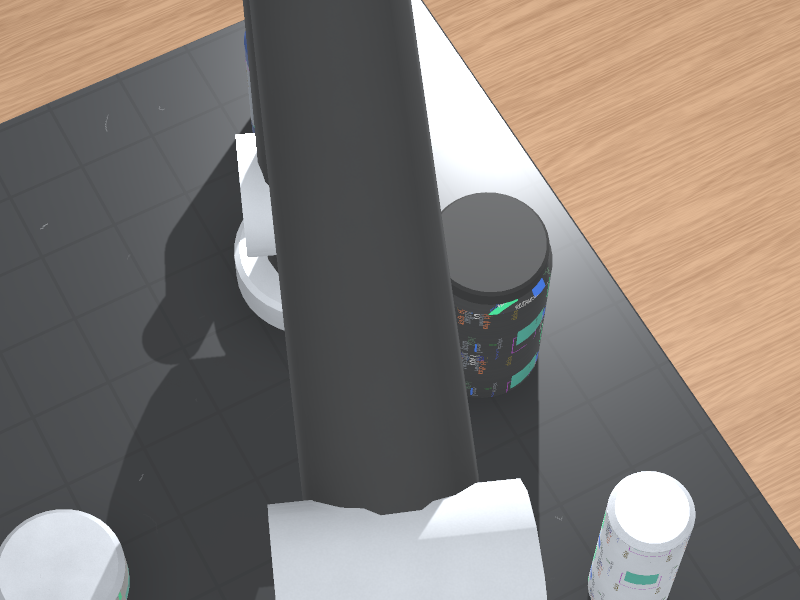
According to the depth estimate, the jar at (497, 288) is 1.3 meters from the camera.
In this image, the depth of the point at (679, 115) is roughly 2.6 meters.
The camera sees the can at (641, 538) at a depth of 1.2 meters.
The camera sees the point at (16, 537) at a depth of 1.3 meters.
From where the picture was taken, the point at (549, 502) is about 1.3 meters away.
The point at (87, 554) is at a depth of 1.3 meters.
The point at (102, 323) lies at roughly 1.4 meters from the camera.
